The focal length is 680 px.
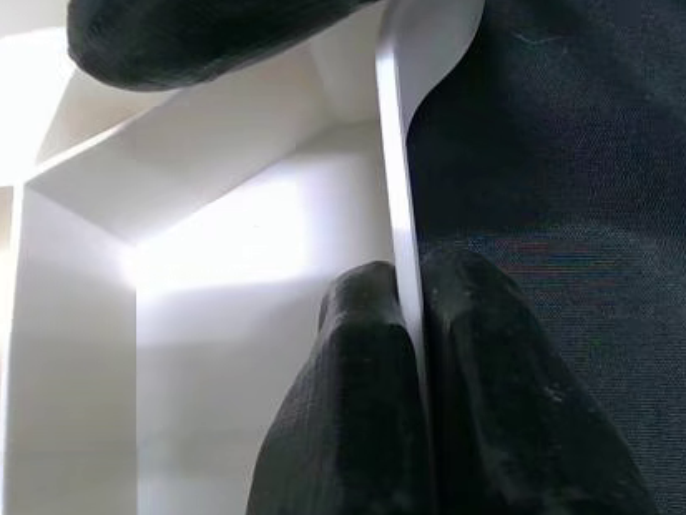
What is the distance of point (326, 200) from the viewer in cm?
16.1

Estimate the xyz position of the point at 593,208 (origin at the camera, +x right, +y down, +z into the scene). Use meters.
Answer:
(0.053, -0.010, 0.143)

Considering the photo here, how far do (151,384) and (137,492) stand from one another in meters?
0.024

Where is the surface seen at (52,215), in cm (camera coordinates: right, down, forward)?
(-6.1, -0.9, 14.4)

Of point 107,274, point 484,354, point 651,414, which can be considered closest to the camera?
point 484,354

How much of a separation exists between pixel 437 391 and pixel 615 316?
0.076m

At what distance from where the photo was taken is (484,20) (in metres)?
0.163

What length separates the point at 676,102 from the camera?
5.73 inches

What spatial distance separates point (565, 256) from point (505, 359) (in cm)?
8.1

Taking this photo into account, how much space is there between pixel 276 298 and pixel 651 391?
0.082 meters

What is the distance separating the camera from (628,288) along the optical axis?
137 millimetres

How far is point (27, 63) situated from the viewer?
0.645 ft

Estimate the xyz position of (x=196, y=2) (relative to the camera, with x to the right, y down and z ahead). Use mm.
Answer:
(-16, -28, 73)

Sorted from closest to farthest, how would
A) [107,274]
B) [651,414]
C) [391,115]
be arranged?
[391,115]
[651,414]
[107,274]

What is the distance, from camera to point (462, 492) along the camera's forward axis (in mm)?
63

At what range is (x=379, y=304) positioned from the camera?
0.078m

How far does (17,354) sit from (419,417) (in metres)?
0.092

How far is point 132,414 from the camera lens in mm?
158

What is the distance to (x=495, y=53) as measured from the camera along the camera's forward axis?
159mm

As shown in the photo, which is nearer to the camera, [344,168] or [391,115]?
[391,115]

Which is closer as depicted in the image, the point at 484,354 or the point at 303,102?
the point at 484,354

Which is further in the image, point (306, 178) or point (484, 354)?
point (306, 178)
